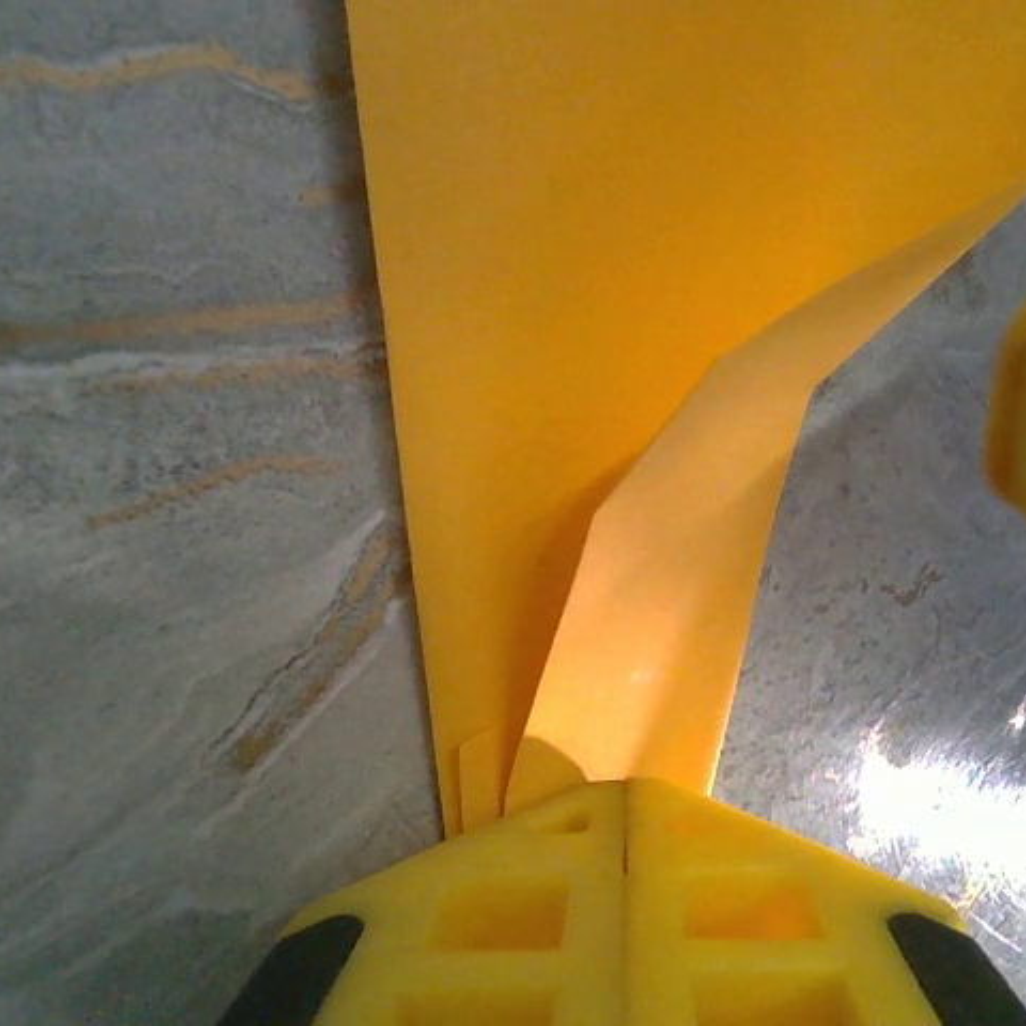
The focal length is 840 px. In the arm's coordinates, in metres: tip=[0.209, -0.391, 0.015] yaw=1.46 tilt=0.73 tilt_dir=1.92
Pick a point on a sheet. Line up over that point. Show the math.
Sheet: pixel (597, 321)
Spot straight below the gripper: (605, 821)
Gap right in the image ≈ -0.003 m
Gap up in the image ≈ 0.055 m
Image right, in the arm's axes = (cos(yaw), sin(yaw)) = (cos(1.46), sin(1.46)) = (0.111, 0.994)
Image up, in the arm's axes = (-sin(yaw), cos(yaw)) = (-0.994, 0.111)
Move = gap right × image right + gap up × image up = -0.003 × (0.111, 0.994) + 0.055 × (-0.994, 0.111) = (-0.055, 0.003) m
New position = tip + move = (0.209, -0.391) + (-0.055, 0.003) = (0.154, -0.388) m
Distance to move = √((-0.055)² + 0.003²) = 0.055 m
Lined up already (within 0.02 m)? 0.055 ≥ 0.02, so no
